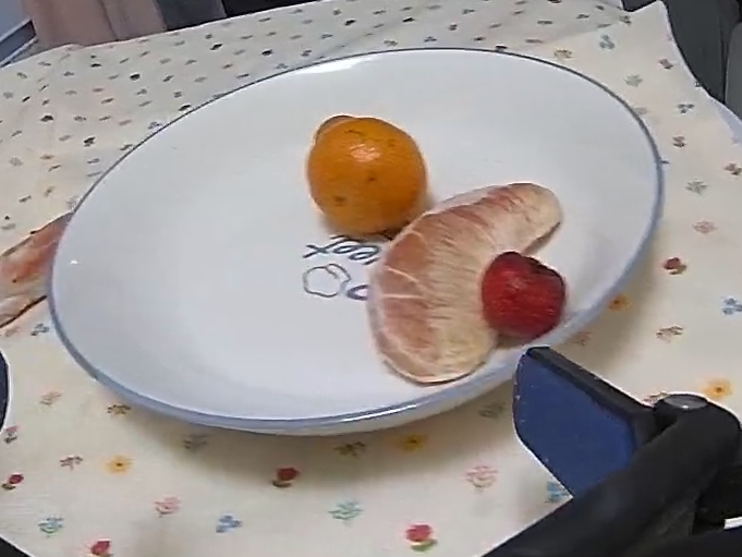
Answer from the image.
Input: What width must the gripper clear to close on the big orange located at [363, 162]?
Output: ~1.7 inches.
Input: I'd like to know which is nearer the camera: the peeled segment located at [424, 291] or the white plate located at [206, 291].
Output: The peeled segment.
